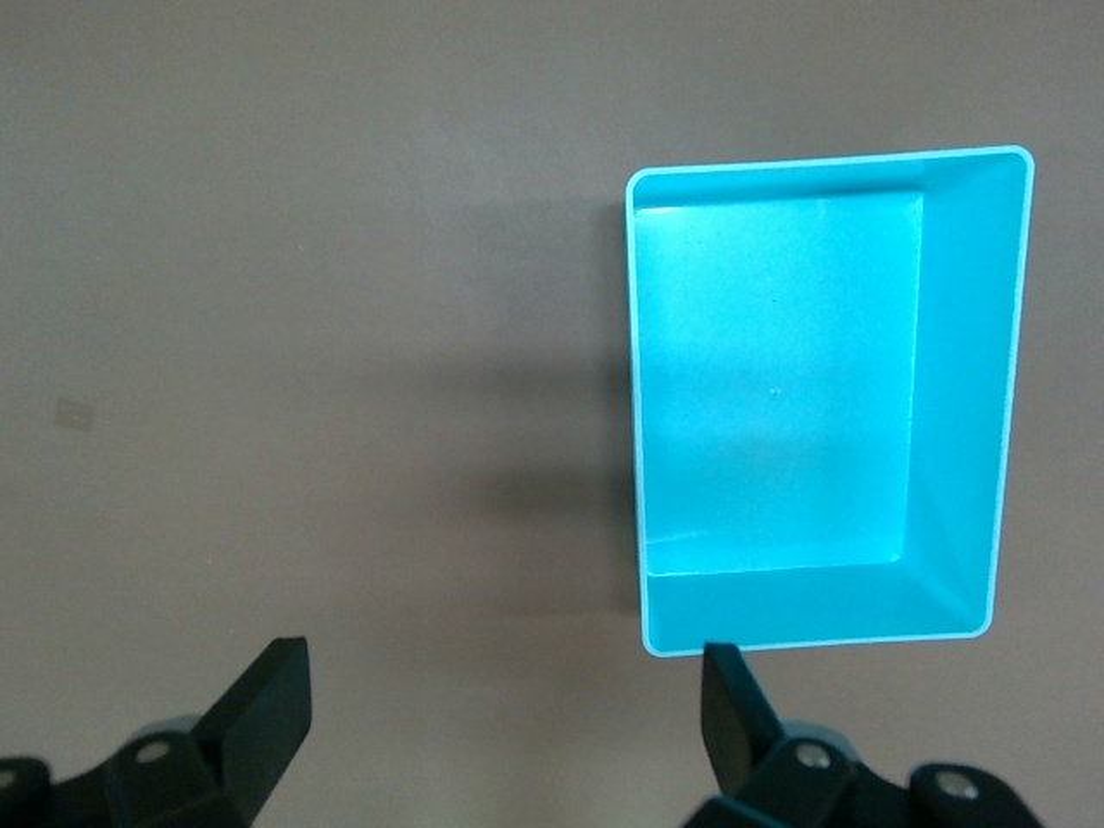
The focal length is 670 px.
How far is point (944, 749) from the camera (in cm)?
58.8
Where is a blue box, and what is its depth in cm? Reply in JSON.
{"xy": [825, 306], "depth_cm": 50.6}
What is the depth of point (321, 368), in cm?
51.4
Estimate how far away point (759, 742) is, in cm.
11.3
